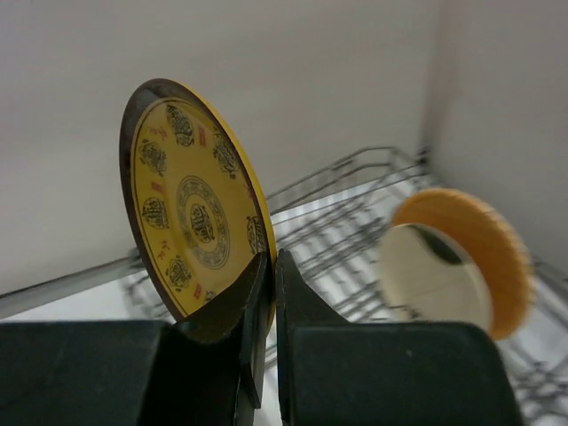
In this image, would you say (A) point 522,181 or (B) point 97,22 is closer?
(B) point 97,22

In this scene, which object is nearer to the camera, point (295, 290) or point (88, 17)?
point (295, 290)

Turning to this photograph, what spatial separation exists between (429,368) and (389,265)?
0.423 m

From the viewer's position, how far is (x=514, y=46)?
425mm

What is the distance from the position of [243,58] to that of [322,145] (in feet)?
0.623

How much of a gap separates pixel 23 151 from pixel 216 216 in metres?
0.381

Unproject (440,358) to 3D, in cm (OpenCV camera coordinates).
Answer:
(1.4, 1.3, 3.1)

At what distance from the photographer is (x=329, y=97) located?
0.515m

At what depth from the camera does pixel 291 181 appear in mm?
591

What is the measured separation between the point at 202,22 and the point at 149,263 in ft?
0.988

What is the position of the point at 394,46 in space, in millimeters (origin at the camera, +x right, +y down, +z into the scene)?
(155, -242, 497)

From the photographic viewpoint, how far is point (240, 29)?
1.369 feet

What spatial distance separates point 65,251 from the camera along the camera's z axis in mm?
538

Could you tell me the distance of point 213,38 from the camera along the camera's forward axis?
1.355ft

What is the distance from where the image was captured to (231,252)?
18.3cm

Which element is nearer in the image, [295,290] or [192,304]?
[295,290]

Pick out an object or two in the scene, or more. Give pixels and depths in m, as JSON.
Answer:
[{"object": "yellow plate", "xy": [191, 213], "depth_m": 0.204}, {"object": "ribbed orange-tan plate", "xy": [504, 275], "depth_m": 0.331}]

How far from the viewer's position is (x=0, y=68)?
364mm
